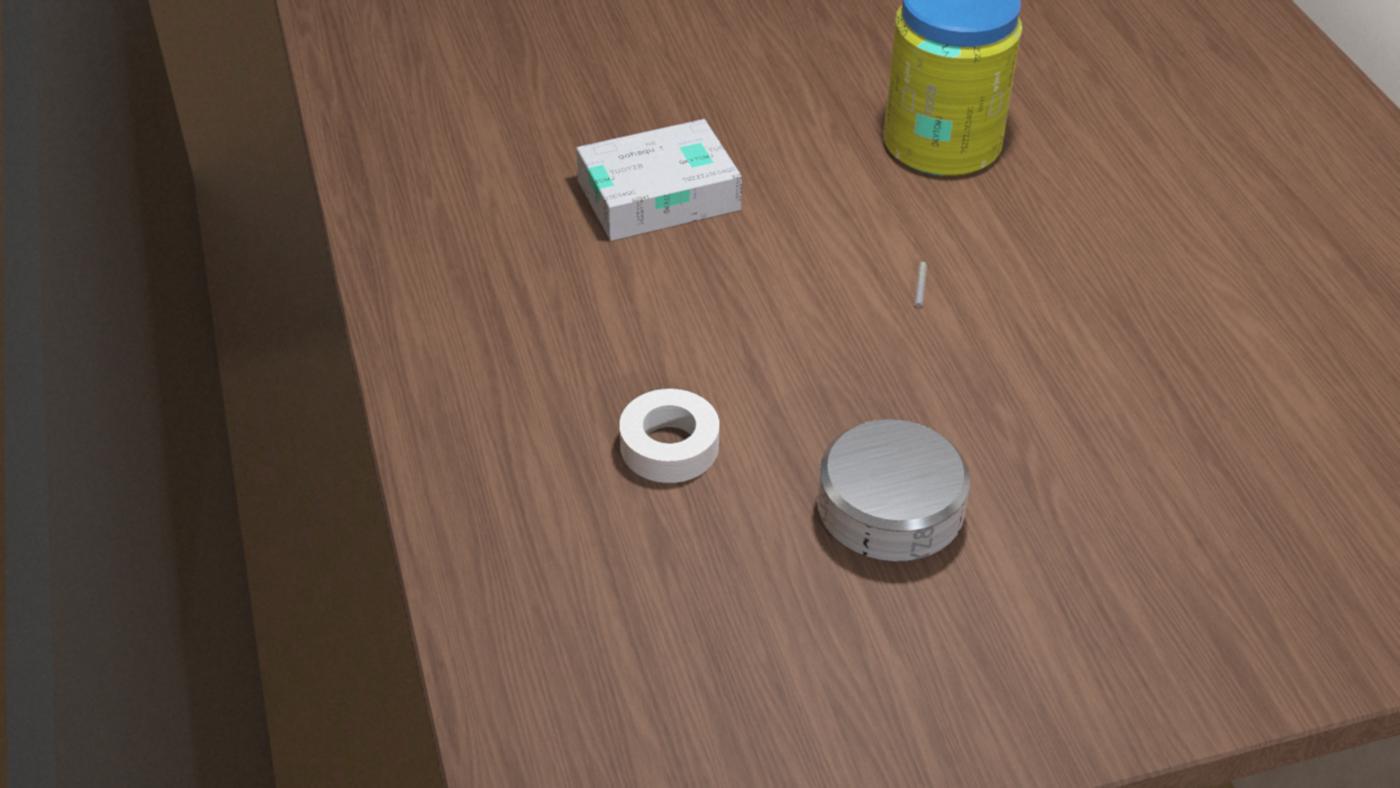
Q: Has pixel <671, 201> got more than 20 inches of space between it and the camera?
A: yes
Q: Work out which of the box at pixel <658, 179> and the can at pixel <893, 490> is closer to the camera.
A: the can
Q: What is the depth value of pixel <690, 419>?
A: 39.7 inches
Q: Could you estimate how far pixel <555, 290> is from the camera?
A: 43.6 inches
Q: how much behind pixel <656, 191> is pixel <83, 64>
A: 10.5 inches
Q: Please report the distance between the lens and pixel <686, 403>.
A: 39.7 inches
